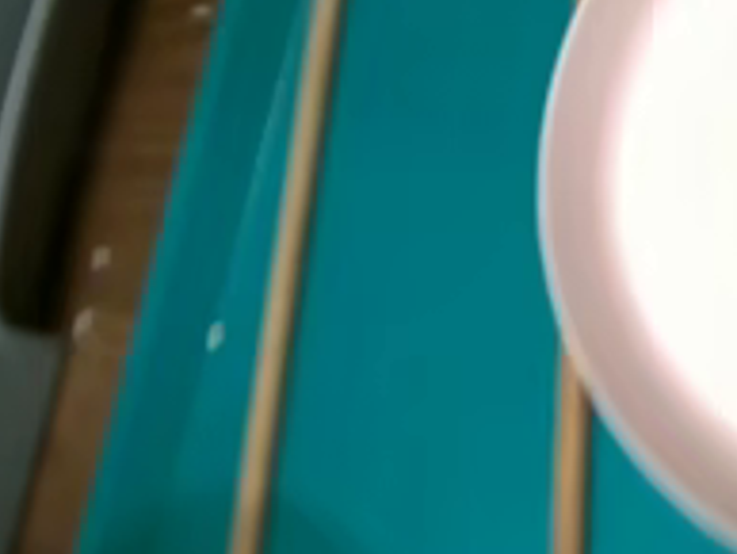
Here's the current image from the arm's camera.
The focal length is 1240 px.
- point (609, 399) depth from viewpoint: 27.1 centimetres
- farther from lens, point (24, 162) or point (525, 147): point (24, 162)
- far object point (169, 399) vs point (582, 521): point (169, 399)
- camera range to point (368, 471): 33.2 centimetres
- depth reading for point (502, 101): 32.2 centimetres
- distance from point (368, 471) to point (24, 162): 13.8 centimetres
